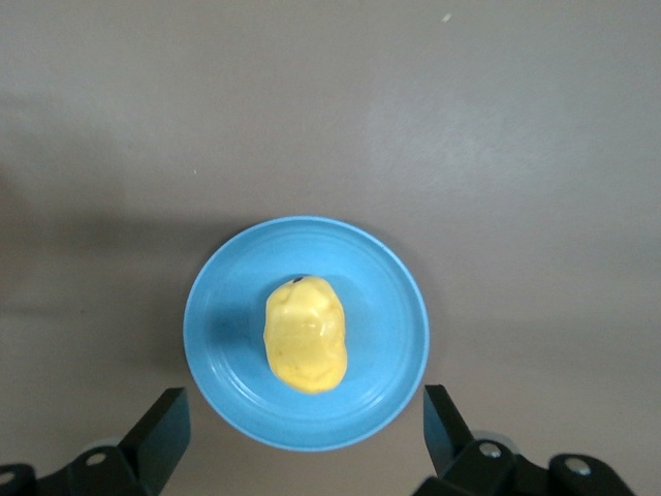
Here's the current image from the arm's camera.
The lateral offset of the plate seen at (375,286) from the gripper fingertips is 5 cm to the right.
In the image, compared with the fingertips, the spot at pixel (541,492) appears lower.
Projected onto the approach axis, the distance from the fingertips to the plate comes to 16 cm.
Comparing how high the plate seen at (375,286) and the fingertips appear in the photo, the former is higher.
